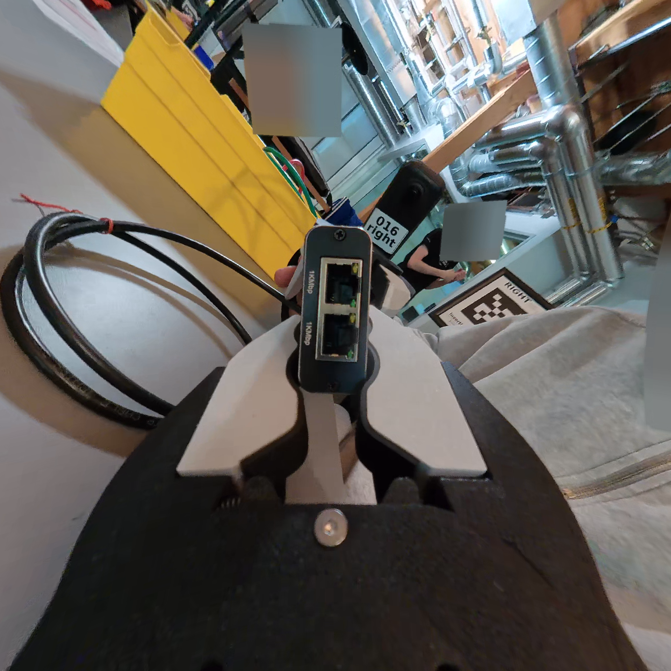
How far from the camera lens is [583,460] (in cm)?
23.1

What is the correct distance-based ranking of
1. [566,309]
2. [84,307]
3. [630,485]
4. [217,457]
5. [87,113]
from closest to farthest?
[217,457] → [84,307] → [630,485] → [87,113] → [566,309]

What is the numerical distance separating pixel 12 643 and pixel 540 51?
10.520 feet

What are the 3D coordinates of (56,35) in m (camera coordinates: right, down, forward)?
(-0.309, -0.333, 0.312)

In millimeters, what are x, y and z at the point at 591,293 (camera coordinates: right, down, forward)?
(2414, -400, 2652)

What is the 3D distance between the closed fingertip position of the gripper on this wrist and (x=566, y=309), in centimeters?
36.2

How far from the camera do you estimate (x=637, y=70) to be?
89.01 inches

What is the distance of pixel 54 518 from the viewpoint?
85 millimetres

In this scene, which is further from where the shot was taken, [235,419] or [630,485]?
[630,485]

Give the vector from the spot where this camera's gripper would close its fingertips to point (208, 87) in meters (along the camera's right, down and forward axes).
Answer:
(-0.127, -0.242, 0.140)

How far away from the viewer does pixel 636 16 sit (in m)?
1.788

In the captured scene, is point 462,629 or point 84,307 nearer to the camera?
point 462,629

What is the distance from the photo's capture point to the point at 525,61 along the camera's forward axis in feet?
7.642

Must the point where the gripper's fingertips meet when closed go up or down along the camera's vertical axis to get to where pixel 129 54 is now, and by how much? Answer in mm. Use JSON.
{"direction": "up", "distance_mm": 261}

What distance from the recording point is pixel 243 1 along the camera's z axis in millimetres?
1020

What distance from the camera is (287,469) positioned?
2.96 inches

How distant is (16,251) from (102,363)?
0.071 meters

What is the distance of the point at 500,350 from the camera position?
0.361 m

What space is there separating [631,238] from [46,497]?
12.896ft

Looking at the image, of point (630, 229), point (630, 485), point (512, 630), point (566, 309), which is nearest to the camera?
point (512, 630)

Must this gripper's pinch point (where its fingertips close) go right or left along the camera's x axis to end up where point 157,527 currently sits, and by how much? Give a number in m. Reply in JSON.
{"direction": "left", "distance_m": 0.033}

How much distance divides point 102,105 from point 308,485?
418 mm

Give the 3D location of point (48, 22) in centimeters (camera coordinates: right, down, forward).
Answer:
(-32.2, -35.1, 31.5)

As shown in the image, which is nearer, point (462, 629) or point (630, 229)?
point (462, 629)

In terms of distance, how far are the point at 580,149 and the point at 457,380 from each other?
2910 millimetres

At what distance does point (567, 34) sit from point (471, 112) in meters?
1.233

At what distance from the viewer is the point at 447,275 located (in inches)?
106.13
